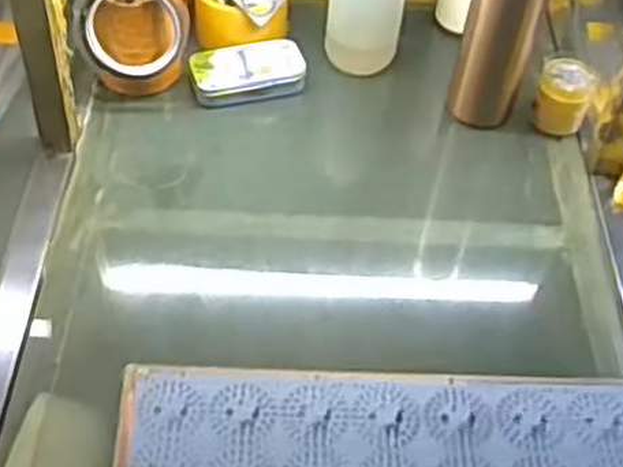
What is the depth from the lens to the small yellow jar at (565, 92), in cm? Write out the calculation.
Edge pixels: (565, 57), (565, 137)
Real size across the line of sight ≈ 7.6 cm
Size in the image = 137 − 57 = 80 px
Focal length ≈ 850 px
Distance = focal length × real size ÷ size in the image = 850 × 7.6 ÷ 80 = 80.8 cm
